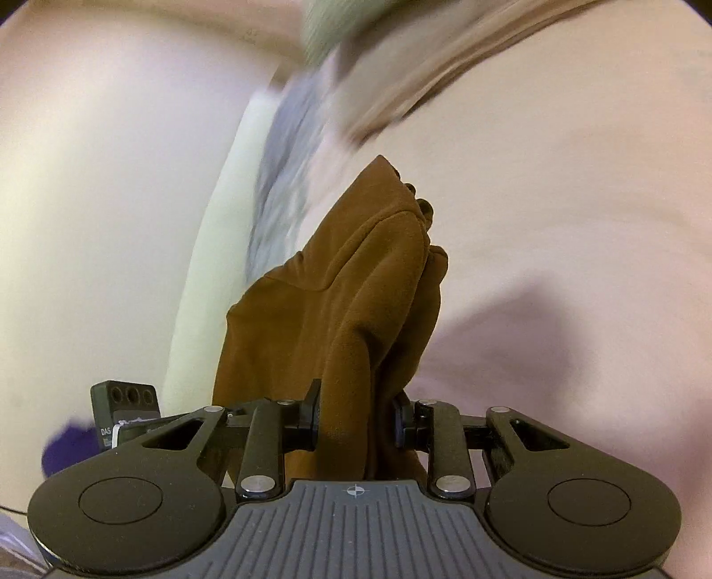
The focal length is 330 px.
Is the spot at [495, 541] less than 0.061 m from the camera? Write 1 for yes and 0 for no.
1
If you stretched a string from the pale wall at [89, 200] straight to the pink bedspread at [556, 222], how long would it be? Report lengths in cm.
139.0 cm
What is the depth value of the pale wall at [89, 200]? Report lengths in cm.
88.5 cm
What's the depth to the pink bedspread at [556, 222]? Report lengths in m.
0.236 m
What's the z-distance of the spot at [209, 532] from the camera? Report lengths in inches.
1.6 in
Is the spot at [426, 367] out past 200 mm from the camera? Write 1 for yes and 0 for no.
1
